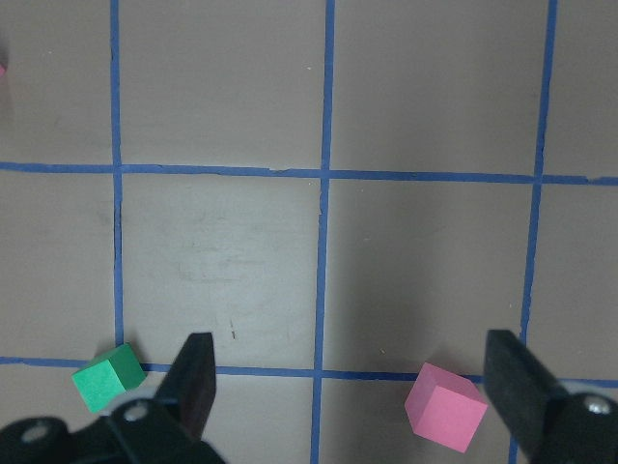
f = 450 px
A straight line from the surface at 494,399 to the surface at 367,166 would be 394 mm long.
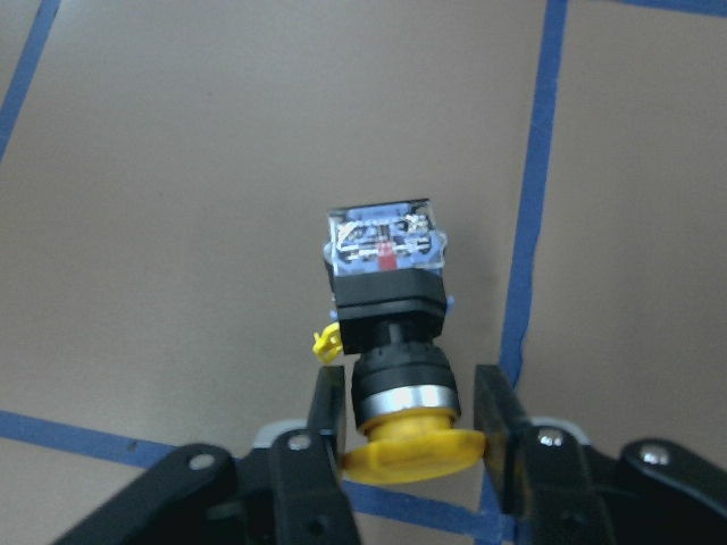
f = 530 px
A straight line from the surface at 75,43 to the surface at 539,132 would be 218 mm long.
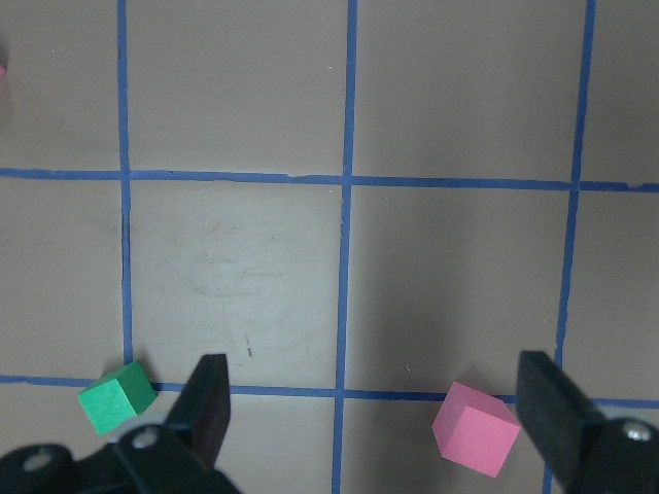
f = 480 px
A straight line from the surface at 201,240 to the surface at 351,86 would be 228 mm long.
